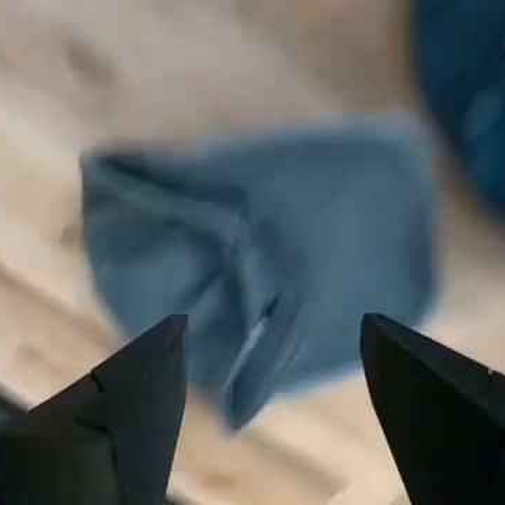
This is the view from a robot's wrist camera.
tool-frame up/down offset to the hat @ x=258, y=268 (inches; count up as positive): -2
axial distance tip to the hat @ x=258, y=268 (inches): 7
